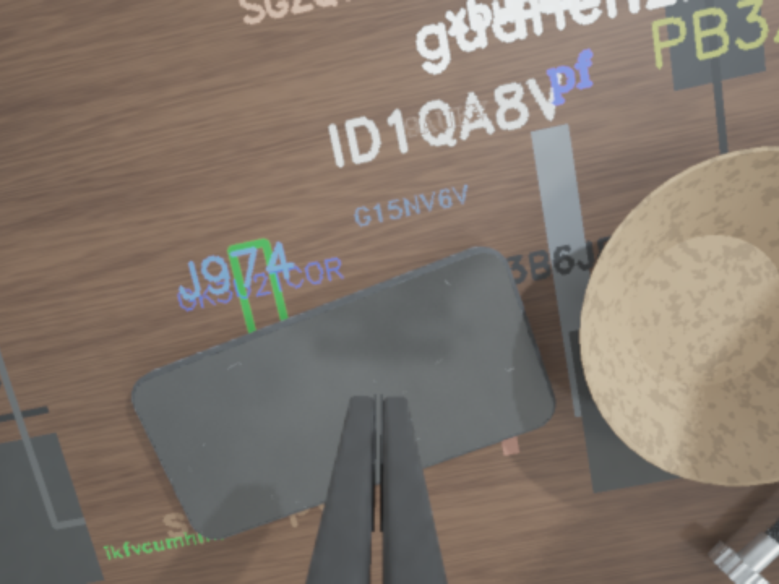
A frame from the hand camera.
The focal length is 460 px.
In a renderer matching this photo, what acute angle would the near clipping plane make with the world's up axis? 81°.
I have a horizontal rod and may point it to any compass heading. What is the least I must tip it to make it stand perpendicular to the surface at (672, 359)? 90°.
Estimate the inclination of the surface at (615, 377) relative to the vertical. 50°.
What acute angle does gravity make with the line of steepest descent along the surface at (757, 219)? 51°.
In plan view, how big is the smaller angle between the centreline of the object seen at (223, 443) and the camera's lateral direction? 21°.
